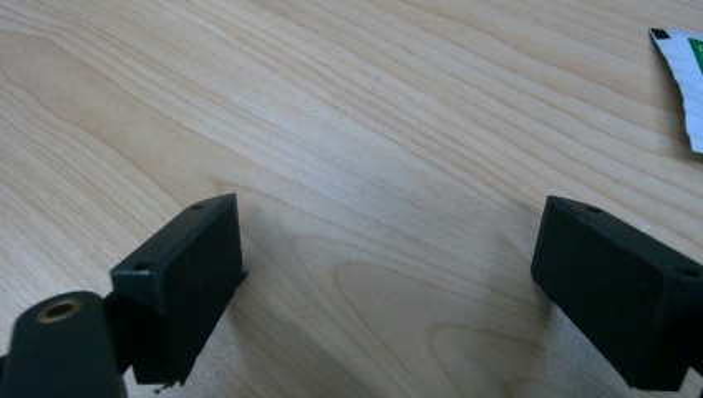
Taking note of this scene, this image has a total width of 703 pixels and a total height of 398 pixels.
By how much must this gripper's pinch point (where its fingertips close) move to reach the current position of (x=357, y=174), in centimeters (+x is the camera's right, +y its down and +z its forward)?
(-0.7, -1.4, 0.3)

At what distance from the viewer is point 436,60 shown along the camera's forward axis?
13.8cm

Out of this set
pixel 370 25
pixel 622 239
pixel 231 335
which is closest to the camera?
pixel 622 239

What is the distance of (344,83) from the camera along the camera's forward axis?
0.437 feet

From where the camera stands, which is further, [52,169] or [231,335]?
[52,169]

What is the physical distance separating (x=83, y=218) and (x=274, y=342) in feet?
0.233

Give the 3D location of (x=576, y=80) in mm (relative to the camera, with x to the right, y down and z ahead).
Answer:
(84, -44, 134)

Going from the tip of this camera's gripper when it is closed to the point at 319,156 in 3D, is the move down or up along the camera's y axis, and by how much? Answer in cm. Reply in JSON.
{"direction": "up", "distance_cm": 2.0}

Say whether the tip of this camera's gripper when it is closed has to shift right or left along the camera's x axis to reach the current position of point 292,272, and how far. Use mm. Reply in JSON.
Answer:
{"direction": "left", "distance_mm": 25}

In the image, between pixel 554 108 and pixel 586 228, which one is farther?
pixel 554 108

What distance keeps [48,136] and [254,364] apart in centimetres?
10.7

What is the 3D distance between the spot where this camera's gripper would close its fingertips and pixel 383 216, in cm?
0.4

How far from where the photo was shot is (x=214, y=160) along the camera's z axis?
0.387ft

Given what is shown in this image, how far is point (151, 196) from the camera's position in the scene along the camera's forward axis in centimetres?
11.2

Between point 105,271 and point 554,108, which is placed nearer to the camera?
point 105,271

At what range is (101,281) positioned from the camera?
0.100m

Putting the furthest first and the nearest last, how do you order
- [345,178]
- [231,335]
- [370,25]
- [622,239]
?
[370,25], [345,178], [231,335], [622,239]

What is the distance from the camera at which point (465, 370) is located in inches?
3.49

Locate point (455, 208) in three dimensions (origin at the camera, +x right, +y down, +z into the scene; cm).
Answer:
(3.2, 0.3, 10.9)

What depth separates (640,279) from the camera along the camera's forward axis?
0.199 feet

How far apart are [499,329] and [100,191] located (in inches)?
4.91

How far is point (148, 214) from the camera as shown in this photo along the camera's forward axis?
10.9 cm

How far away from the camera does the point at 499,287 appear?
9.8 cm

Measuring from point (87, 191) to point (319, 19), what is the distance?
108mm

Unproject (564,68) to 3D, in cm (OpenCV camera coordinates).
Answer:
(8.1, -4.9, 13.6)

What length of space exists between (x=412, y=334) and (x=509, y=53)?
4.45 inches

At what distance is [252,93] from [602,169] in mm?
121
